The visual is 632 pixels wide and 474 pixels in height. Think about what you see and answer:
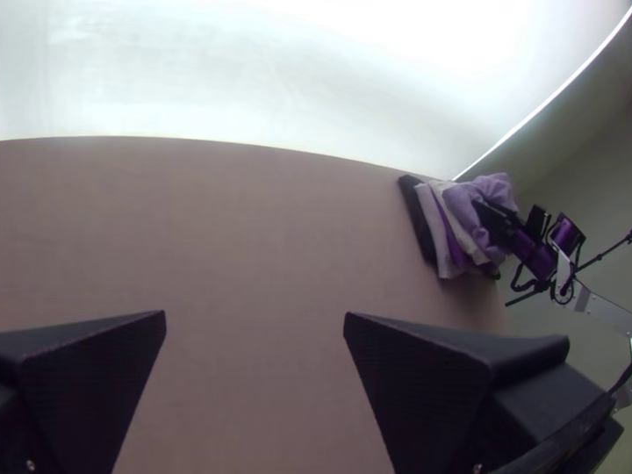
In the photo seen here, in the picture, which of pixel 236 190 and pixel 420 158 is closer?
pixel 236 190

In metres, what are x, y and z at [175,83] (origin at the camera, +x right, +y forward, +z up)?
(-0.204, 0.388, 0.241)

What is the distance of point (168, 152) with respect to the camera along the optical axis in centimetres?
32.9

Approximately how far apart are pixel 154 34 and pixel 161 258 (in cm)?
30.7

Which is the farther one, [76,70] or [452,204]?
[452,204]

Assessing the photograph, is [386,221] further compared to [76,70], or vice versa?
[386,221]

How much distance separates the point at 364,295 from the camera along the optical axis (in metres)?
0.401

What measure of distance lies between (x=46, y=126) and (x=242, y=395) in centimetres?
49.9

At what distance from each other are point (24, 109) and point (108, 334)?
495mm

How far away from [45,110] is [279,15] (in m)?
0.390

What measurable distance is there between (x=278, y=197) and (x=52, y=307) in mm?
298

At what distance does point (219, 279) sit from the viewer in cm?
29.6

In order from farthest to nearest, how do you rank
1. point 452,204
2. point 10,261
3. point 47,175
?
point 452,204
point 47,175
point 10,261

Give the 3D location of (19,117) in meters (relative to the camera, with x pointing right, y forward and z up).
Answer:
(-0.449, 0.273, 0.201)

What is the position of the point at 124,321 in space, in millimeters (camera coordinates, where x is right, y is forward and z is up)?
(-53, 71, -24)

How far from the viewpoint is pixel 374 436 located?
0.311 m

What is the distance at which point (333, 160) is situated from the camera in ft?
1.647

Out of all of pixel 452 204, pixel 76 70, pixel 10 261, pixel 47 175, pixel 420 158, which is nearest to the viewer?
pixel 10 261

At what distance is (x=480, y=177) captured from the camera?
0.561m

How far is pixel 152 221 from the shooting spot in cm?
28.0

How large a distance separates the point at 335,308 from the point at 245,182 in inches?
7.65

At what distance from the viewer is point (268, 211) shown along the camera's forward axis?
0.373 meters

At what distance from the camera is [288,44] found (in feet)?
1.318
